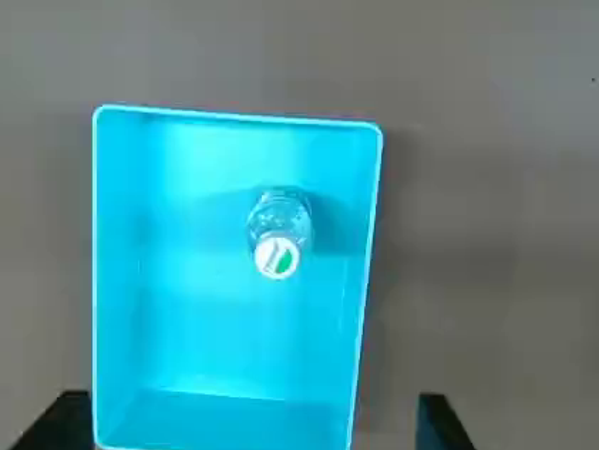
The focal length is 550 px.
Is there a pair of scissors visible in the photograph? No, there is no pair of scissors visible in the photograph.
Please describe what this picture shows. The picture shows a clear bottle with a white and green cap inside a bright blue rectangular bin on a plain grey-brown surface, with two dark gripper tips at the lower edge.
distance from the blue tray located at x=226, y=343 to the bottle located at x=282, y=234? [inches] 9.1 in.
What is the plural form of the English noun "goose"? The plural form of "goose" is "geese".
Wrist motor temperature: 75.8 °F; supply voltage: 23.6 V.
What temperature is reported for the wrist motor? The reported wrist motor temperature is 75.8 °F.
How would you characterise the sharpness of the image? The image is somewhat soft, with limited fine detail.
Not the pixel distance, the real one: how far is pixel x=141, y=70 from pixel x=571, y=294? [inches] 19.7 in.
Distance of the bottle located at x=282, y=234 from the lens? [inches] 16.5 in.
